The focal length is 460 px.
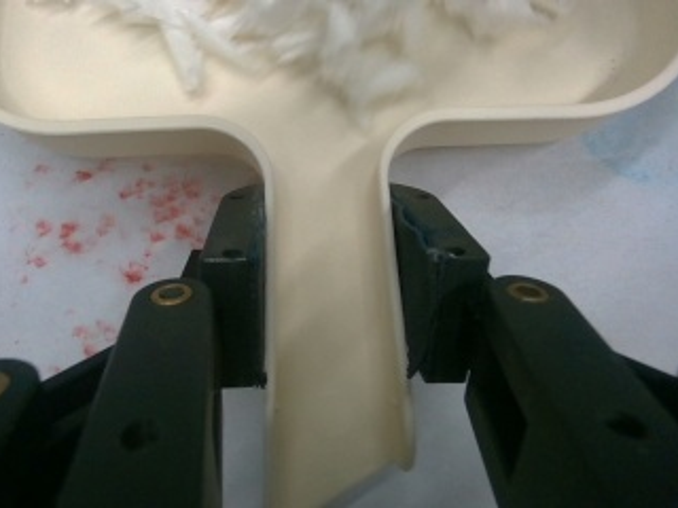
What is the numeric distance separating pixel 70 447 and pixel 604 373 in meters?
0.070

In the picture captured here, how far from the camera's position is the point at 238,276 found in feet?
0.237

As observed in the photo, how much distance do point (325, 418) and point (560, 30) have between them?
0.105m

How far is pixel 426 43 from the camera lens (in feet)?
0.368

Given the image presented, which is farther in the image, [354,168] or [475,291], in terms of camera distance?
[354,168]

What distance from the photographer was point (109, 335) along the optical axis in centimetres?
10.8

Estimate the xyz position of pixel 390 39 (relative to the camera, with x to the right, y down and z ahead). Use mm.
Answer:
(12, -52, 112)

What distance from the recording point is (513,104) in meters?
0.111

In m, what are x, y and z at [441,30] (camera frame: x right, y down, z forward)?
(0.025, -0.054, 0.113)

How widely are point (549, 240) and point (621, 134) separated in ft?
0.113

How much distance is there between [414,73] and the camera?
110 mm

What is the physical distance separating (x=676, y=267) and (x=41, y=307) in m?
0.158

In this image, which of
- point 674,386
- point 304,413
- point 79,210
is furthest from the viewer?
point 79,210

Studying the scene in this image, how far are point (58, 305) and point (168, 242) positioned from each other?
0.032 meters

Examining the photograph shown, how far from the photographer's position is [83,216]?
4.44 inches

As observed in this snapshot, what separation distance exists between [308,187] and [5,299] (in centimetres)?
8.2

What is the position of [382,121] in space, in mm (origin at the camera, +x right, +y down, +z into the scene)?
(10, -31, 108)

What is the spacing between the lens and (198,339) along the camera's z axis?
6.0cm

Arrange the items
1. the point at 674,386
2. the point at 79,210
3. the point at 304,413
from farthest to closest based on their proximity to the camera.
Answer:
the point at 79,210 > the point at 304,413 > the point at 674,386

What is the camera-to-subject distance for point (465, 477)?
107 millimetres

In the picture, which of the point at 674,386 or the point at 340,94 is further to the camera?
the point at 340,94

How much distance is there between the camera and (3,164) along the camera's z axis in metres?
0.114
